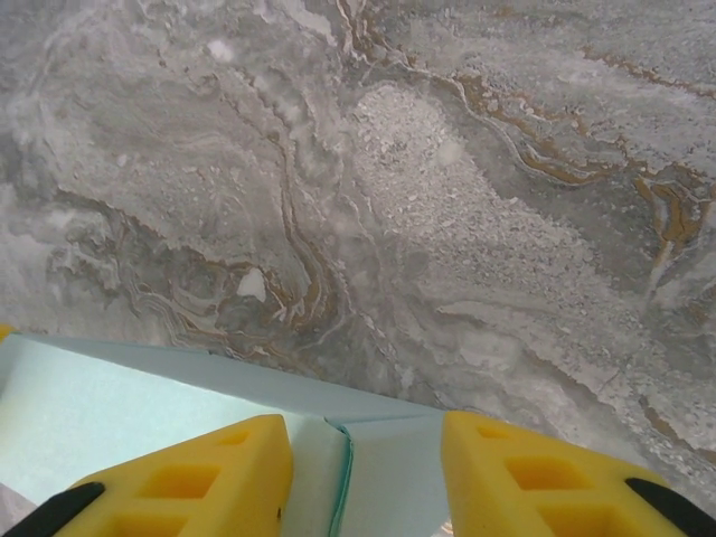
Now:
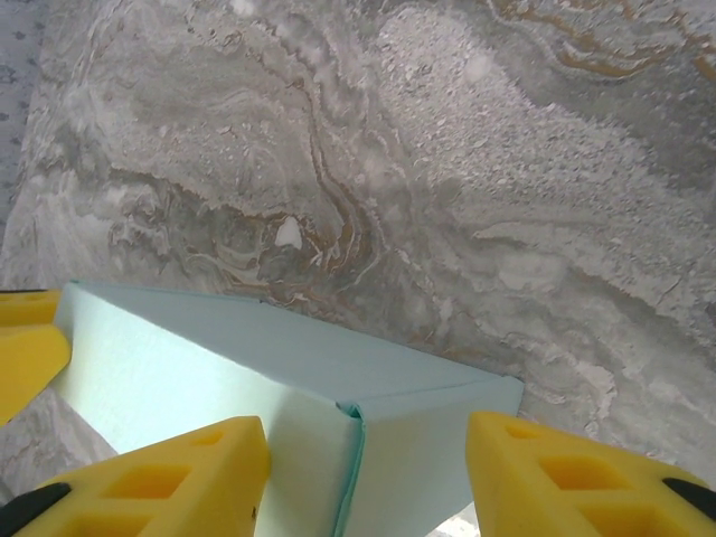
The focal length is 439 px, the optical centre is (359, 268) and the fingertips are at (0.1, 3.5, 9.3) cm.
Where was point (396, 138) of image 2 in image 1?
[368, 206]
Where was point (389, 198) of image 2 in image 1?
[358, 263]
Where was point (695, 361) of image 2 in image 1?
[629, 447]
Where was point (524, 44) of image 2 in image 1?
[492, 139]
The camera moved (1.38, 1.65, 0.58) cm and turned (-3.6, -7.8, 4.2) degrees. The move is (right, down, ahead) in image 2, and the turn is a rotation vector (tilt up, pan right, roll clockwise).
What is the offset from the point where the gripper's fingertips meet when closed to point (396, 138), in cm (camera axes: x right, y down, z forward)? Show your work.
In image 1: (368, 206)
Lens distortion: small
Corrected for the turn = (368, 206) rotated by (3.6, 7.8, -4.2) degrees = (423, 174)
Parallax in y = 174 - 138 = 36 px
Pixels from centre = 174 - 268 = -94 px
Depth = (focal length × move down - pixels from centre × move ahead) / parallax = (439 × 1.65 - (-94) × 0.58) / 36 = (724.35 - (-54.52)) / 36 = 778.87 / 36 = 21.6 cm
Right of the camera = (x - centre x) × depth / focal length = (396 - 359) × 21.6 / 439 = 1.8 cm
Down from the camera = (y - centre y) × depth / focal length = (138 - 268) × 21.6 / 439 = -6.4 cm
From the fingertips = (right, down, depth) - fingertips = (1.8, -6.4, 21.6) - (0.1, 3.5, 9.3) = (1.7, -9.9, 12.3) cm
If I closed now, would that point be between the fingertips? no
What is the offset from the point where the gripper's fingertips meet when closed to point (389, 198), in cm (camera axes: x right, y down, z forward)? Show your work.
In image 1: (358, 263)
Lens distortion: small
Corrected for the turn = (358, 263) rotated by (3.6, 7.8, -4.2) degrees = (417, 233)
Parallax in y = 233 - 198 = 35 px
Pixels from centre = 233 - 268 = -35 px
Depth = (focal length × move down - pixels from centre × move ahead) / parallax = (439 × 1.65 - (-35) × 0.58) / 35 = (724.35 - (-20.3)) / 35 = 744.65 / 35 = 21.3 cm
Right of the camera = (x - centre x) × depth / focal length = (389 - 359) × 21.3 / 439 = 1.5 cm
Down from the camera = (y - centre y) × depth / focal length = (198 - 268) × 21.3 / 439 = -3.4 cm
From the fingertips = (right, down, depth) - fingertips = (1.5, -3.4, 21.3) - (0.1, 3.5, 9.3) = (1.4, -6.9, 12.0) cm
If I closed now, would that point be between the fingertips? no
